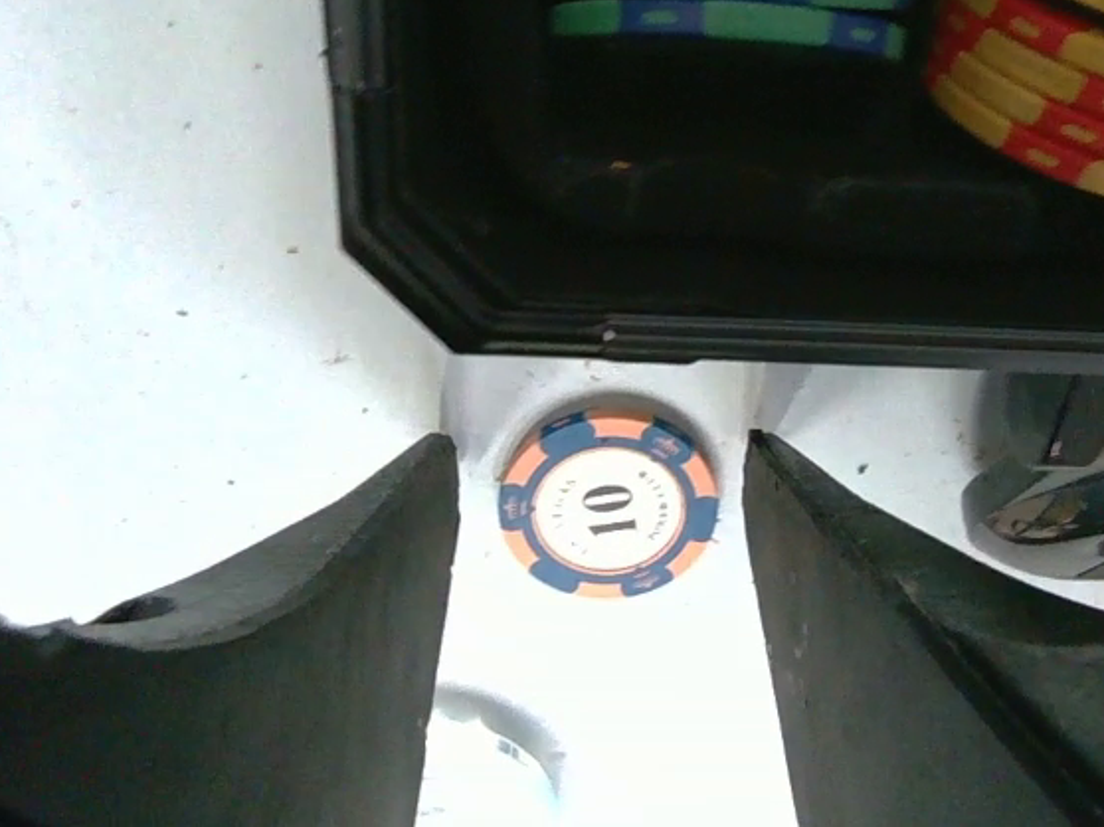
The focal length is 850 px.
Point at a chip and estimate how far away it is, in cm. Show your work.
Pixel: (610, 485)
Edge pixels: (499, 503), (717, 503)
Size in pixels = 717 - 499 = 218 px
Actual size: about 4.0 cm
Depth = focal length * actual size / size in pixels = 850 * 4.0 / 218 = 15.6 cm
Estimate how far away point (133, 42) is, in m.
0.123
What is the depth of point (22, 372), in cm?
14.4
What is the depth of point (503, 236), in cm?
8.7
